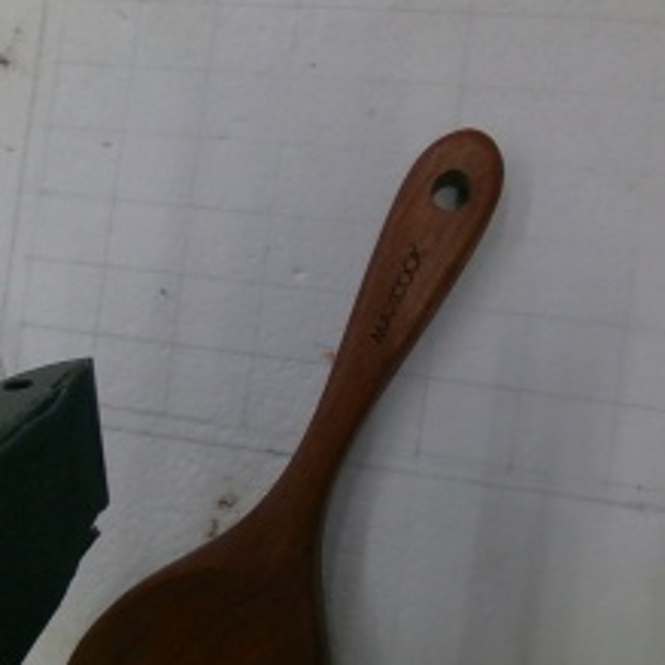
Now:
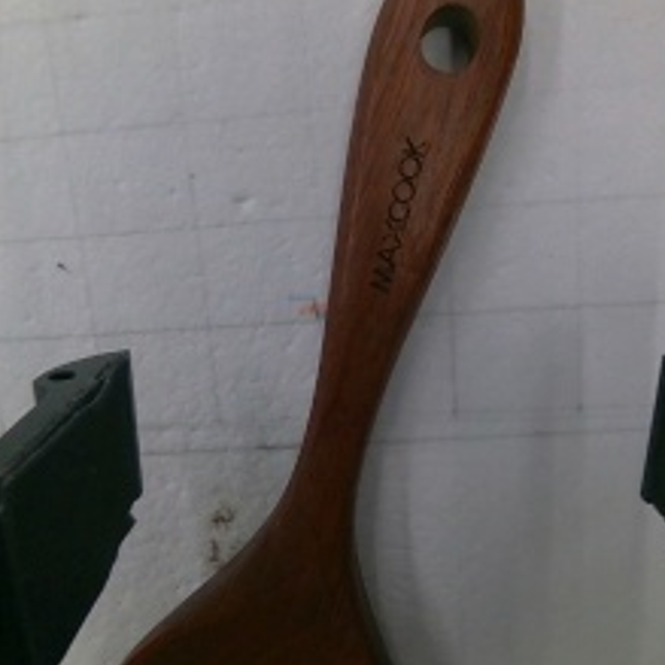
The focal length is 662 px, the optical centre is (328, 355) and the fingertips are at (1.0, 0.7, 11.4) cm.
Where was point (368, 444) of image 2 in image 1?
[345, 463]
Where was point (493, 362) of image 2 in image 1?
[452, 420]
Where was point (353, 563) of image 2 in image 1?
[315, 550]
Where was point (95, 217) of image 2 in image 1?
[196, 263]
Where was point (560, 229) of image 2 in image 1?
[515, 332]
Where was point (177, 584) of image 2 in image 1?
[178, 550]
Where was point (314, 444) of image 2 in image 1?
[306, 446]
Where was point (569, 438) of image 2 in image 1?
[498, 490]
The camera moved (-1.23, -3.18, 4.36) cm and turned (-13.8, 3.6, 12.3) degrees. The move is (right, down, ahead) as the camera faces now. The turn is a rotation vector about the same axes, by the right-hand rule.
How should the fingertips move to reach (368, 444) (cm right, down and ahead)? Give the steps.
In image 1: (345, 463)
Lens distortion: small
Corrected for the turn = (345, 463) rotated by (13.8, -3.6, -12.3) degrees = (309, 302)
Parallax in y = 302 - 444 = -142 px
Pixels from centre = 302 - 355 = -53 px
Depth = (focal length × move down - pixels from centre × move ahead) / parallax = (662 × (-3.18) - (-53) × 4.36) / (-142) = (-2105.16 - (-231.08)) / (-142) = -1874.08 / (-142) = 13.2 cm
Right of the camera = (x - centre x) × depth / focal length = (368 - 328) × 13.2 / 662 = 0.8 cm
Down from the camera = (y - centre y) × depth / focal length = (444 - 355) × 13.2 / 662 = 1.8 cm
Offset = (right, down, depth) - fingertips = (0.8, 1.8, 13.2) - (1.0, 0.7, 11.4) = (-0.2, 1.1, 1.8) cm
Would closing now pinch that exact spot? maybe
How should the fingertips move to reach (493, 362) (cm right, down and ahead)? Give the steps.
In image 1: (452, 420)
Lens distortion: small
Corrected for the turn = (452, 420) rotated by (13.8, -3.6, -12.3) degrees = (404, 237)
Parallax in y = 237 - 362 = -125 px
Pixels from centre = 237 - 355 = -118 px
Depth = (focal length × move down - pixels from centre × move ahead) / parallax = (662 × (-3.18) - (-118) × 4.36) / (-125) = (-2105.16 - (-514.48)) / (-125) = -1590.68 / (-125) = 12.7 cm
Right of the camera = (x - centre x) × depth / focal length = (493 - 328) × 12.7 / 662 = 3.2 cm
Down from the camera = (y - centre y) × depth / focal length = (362 - 355) × 12.7 / 662 = 0.1 cm
Offset = (right, down, depth) - fingertips = (3.2, 0.1, 12.7) - (1.0, 0.7, 11.4) = (2.2, -0.6, 1.3) cm
Would closing now pinch that exact spot? no
